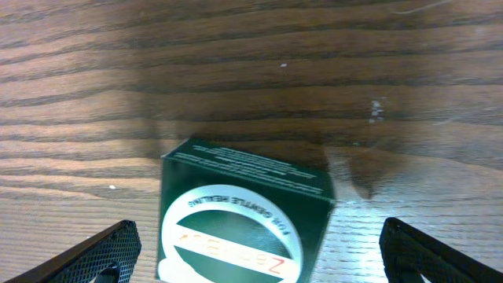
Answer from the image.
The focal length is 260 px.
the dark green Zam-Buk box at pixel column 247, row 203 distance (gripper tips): 0.013 meters
